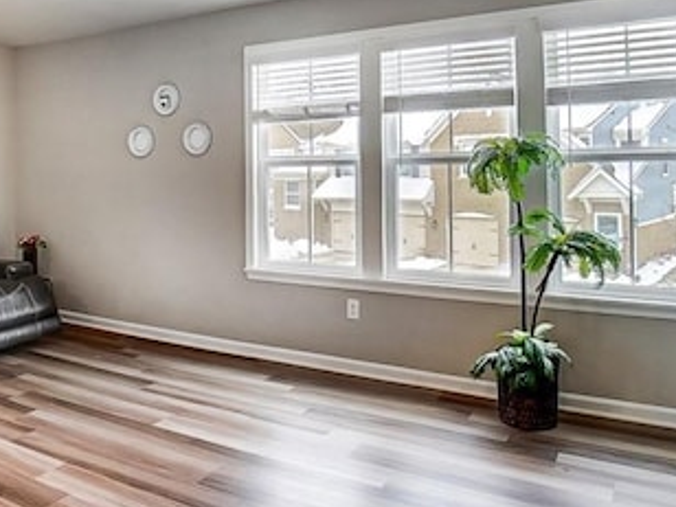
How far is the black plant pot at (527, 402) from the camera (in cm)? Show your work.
Edges: (496, 402), (558, 402)
Physical size ~ 31.5 cm
Size in pixels = 558 - 496 = 62 px
Focal length ~ 620 px
Depth = focal length * physical size / size in pixels = 620 * 31.5 / 62 = 315.0 cm
